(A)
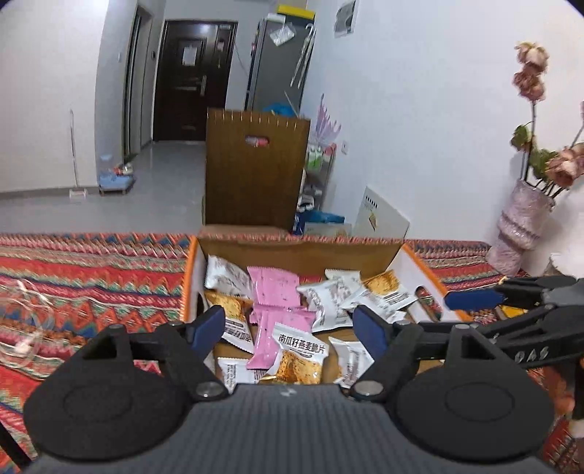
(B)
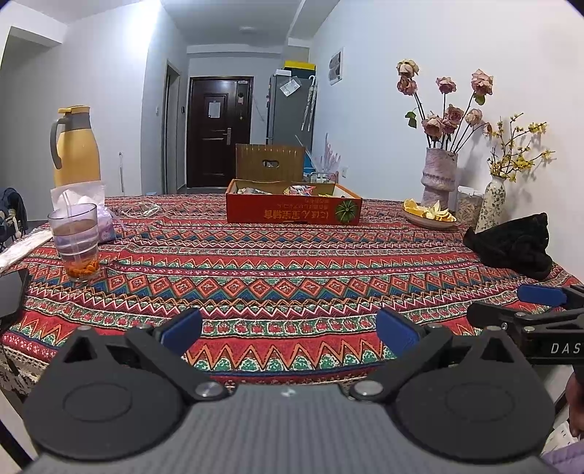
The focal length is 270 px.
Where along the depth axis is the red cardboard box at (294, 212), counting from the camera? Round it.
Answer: 0.64 meters
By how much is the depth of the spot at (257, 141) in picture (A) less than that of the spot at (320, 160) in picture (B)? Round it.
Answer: 1.91 meters
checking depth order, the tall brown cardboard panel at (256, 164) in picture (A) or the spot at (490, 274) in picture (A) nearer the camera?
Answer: the spot at (490, 274) in picture (A)
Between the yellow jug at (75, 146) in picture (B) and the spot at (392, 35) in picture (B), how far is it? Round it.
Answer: 1.69 meters
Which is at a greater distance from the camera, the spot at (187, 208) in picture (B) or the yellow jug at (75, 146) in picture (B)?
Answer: the spot at (187, 208) in picture (B)
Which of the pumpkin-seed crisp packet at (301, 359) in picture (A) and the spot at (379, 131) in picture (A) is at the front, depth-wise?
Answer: the pumpkin-seed crisp packet at (301, 359) in picture (A)
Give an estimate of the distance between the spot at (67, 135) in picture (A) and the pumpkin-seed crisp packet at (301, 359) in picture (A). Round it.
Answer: 2.71 meters
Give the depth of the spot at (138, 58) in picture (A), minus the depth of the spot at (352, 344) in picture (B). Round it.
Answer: 2.25 meters
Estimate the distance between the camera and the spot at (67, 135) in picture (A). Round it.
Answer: 1.70 meters
